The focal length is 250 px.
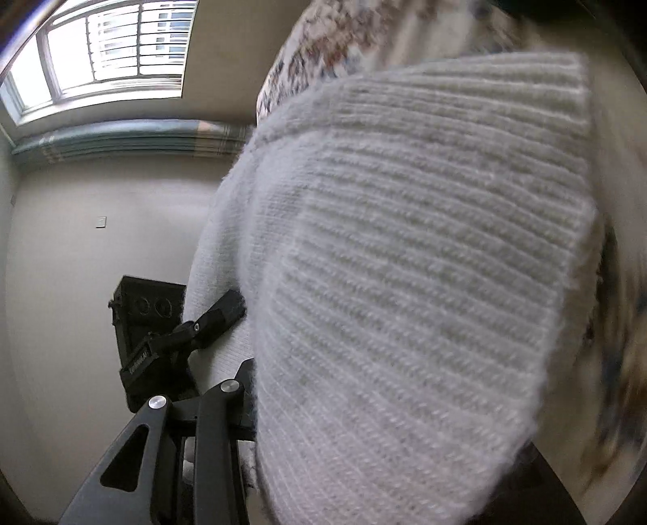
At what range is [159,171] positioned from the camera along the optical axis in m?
1.67

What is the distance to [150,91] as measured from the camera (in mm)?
1108

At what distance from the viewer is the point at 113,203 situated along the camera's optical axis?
142.7cm

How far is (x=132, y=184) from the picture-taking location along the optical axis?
5.018 ft

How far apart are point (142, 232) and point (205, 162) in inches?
32.00

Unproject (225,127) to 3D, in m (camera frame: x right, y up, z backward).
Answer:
(-0.722, 1.097, -1.553)

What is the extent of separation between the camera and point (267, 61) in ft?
3.35

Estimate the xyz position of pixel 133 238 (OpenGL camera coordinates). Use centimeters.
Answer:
(-144.5, 27.4, -152.2)

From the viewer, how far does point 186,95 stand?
3.991ft

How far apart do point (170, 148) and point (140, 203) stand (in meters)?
0.51

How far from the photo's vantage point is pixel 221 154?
178.0 centimetres

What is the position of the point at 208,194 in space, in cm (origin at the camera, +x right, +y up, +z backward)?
(-95.8, 67.5, -189.9)

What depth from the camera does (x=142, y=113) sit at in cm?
123.7

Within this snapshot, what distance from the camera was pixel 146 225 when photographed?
5.241ft
